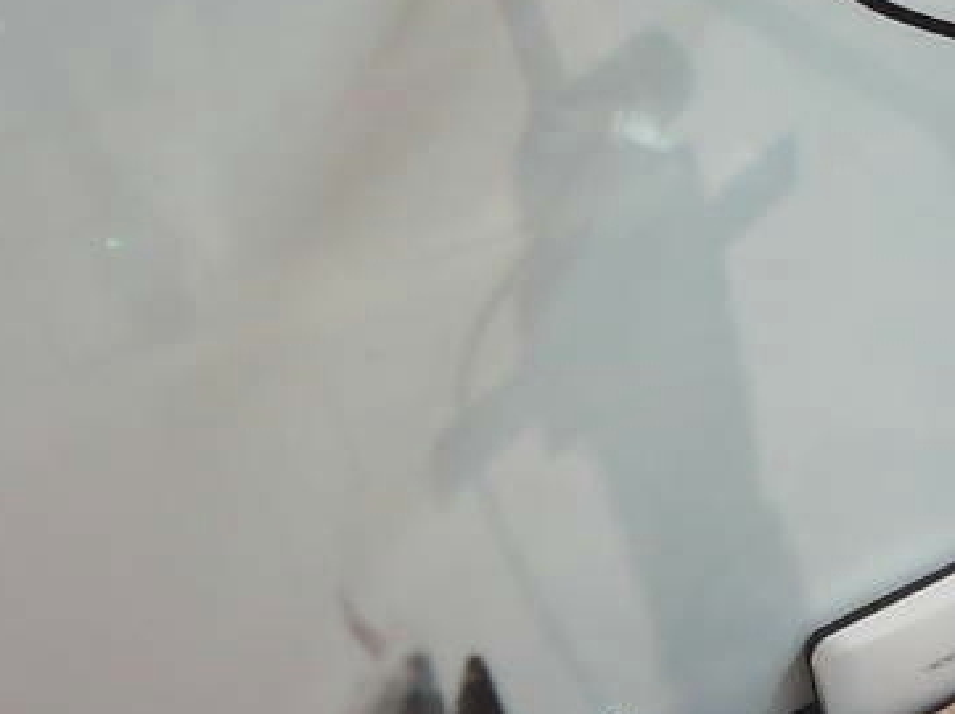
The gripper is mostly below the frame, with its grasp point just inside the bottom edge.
The left/right displacement of the whiteboard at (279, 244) relative to the tool tip is 11.0cm left.
The remaining forward travel before the fingers are even with the whiteboard is 36.6cm.
